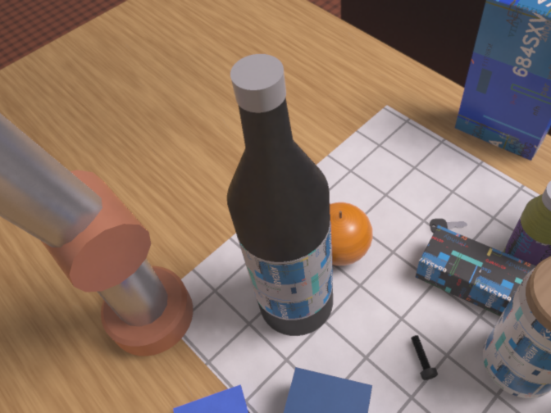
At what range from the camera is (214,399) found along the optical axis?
488 millimetres

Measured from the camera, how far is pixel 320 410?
16.98 inches

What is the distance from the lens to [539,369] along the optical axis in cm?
40.1

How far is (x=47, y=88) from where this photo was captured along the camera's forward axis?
0.78 m

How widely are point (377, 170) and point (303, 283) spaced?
0.799 ft

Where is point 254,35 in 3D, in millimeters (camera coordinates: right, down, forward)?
(-31, -258, 798)

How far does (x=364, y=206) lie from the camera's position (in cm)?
59.9

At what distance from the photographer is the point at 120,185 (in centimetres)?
65.6

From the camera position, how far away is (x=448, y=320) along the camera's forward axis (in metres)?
0.51

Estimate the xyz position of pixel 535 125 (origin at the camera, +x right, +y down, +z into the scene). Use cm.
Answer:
(28.6, -8.9, 57.2)

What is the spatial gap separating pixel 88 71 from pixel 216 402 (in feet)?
1.75

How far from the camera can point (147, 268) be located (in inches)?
18.31

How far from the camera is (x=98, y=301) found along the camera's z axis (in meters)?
0.57

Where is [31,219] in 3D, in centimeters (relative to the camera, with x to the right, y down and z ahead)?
(-15.4, 0.8, 34.0)
